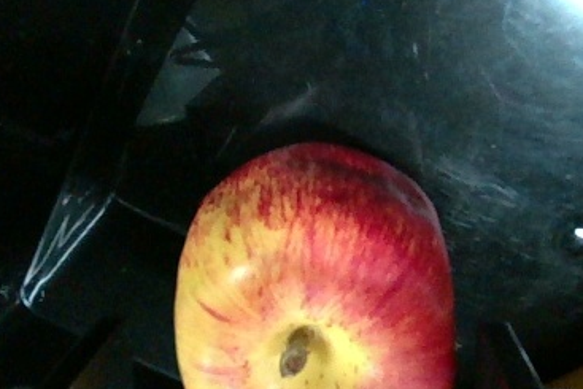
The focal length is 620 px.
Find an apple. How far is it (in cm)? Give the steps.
Pixel: (313, 300)
Opposite edges: (175, 304), (451, 304)
Apparent size = 451 - 175 = 276 px
Actual size ~ 5.9 cm
Distance = focal length * actual size / apparent size = 620 * 5.9 / 276 = 13.3 cm
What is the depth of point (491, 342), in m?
0.141
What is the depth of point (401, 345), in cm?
12.7
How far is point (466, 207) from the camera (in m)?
0.186
